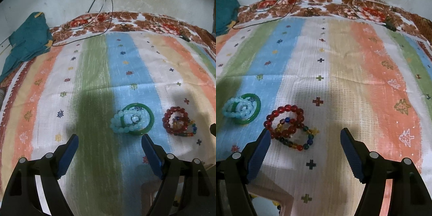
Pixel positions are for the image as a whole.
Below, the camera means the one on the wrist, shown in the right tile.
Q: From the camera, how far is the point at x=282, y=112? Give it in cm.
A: 21.9 centimetres
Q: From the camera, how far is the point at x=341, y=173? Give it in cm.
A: 17.2 centimetres
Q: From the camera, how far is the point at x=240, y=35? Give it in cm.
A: 38.0 centimetres
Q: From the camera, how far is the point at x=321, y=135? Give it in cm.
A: 20.2 centimetres
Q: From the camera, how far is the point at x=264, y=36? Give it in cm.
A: 36.5 centimetres
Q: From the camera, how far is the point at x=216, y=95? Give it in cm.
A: 22.5 centimetres
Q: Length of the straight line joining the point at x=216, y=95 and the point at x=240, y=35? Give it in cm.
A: 33.9 centimetres
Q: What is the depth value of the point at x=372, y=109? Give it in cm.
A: 23.1 centimetres
